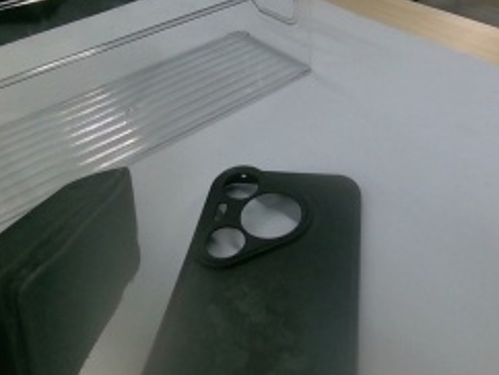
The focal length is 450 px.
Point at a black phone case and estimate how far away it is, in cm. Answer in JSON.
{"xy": [256, 343], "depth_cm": 16.5}
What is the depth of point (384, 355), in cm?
17.1
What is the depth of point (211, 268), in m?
0.190
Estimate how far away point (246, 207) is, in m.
0.220
